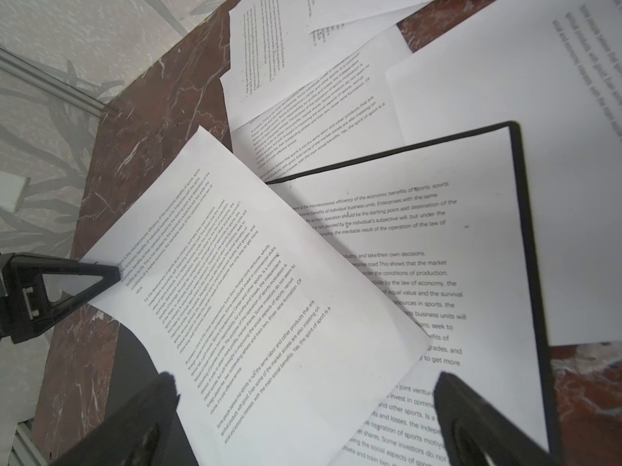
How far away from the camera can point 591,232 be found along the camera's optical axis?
14.4 centimetres

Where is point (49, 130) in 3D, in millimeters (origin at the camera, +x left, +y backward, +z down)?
(644, -625, -237)

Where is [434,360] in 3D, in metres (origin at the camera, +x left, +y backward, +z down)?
(-0.078, -0.169, 0.076)

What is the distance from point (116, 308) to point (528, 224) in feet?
1.20

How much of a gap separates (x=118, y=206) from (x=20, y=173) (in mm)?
327

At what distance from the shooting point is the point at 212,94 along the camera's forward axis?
379mm

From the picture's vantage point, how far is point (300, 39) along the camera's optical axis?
0.30 metres

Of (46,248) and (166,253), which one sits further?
(46,248)

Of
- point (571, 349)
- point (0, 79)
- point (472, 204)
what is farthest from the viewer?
point (0, 79)

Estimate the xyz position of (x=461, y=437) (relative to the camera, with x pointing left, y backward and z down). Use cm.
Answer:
(-4.6, -8.2, 5.9)

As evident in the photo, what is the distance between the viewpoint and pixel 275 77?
0.31 m

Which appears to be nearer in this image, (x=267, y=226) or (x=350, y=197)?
(x=350, y=197)

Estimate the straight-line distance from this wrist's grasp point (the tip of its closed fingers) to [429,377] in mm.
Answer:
114

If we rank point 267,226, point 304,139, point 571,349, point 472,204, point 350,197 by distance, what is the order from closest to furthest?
point 571,349 < point 472,204 < point 350,197 < point 267,226 < point 304,139

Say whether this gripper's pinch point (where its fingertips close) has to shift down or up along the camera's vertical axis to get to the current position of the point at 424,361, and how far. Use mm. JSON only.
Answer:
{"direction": "down", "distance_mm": 27}

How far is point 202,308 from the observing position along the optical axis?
25.5cm

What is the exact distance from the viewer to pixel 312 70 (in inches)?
10.97

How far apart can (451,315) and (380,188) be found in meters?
0.10

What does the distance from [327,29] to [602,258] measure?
28.5 centimetres

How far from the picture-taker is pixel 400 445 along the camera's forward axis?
0.17m

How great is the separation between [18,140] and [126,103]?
10.77 inches

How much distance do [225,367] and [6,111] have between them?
0.78 meters

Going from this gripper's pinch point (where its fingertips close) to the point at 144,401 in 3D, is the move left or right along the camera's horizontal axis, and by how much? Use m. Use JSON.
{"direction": "left", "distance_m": 0.045}

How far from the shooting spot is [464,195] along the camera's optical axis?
0.18 meters

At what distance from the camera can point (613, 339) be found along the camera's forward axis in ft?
0.44

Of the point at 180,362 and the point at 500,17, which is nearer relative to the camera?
the point at 500,17

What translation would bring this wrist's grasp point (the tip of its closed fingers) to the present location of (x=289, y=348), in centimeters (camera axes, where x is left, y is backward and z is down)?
(1.4, -12.1, 3.8)
